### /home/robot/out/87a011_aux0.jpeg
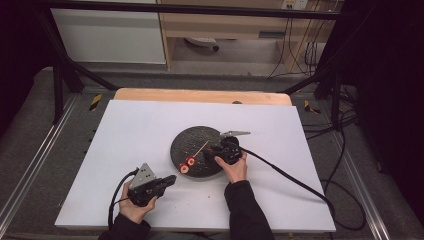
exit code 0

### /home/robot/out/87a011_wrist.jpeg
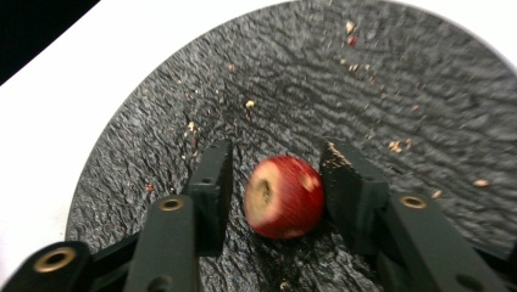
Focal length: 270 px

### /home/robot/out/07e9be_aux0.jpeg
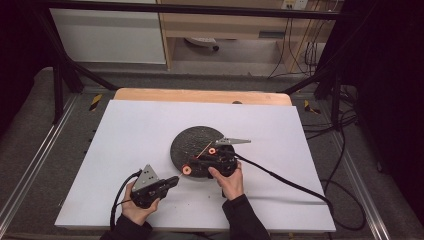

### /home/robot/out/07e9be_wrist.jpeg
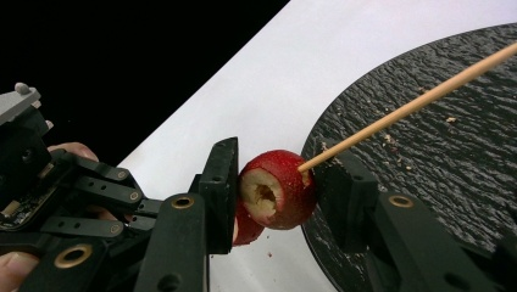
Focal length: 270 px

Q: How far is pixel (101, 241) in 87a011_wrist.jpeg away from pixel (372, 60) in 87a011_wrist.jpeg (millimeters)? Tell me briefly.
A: Around 156 mm.
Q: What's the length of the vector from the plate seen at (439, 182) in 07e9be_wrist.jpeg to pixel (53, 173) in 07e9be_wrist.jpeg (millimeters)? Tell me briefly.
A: I get 241 mm.
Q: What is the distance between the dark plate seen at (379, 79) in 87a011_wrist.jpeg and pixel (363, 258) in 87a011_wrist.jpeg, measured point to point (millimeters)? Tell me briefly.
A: Somewhere around 78 mm.
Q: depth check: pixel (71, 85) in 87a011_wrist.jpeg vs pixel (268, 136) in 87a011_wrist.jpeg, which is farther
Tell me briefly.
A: Pixel (71, 85) in 87a011_wrist.jpeg, by depth.
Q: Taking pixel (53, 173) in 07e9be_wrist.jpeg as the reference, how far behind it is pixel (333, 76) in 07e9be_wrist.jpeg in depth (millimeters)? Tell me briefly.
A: I'd say 113 mm.
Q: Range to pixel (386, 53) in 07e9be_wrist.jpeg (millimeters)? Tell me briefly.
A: Close to 262 mm.
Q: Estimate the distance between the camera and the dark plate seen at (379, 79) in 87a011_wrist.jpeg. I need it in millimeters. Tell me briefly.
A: Close to 122 mm.
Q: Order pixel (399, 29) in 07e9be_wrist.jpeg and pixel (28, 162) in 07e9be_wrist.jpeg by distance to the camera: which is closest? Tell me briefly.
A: Pixel (28, 162) in 07e9be_wrist.jpeg is nearer the lens.
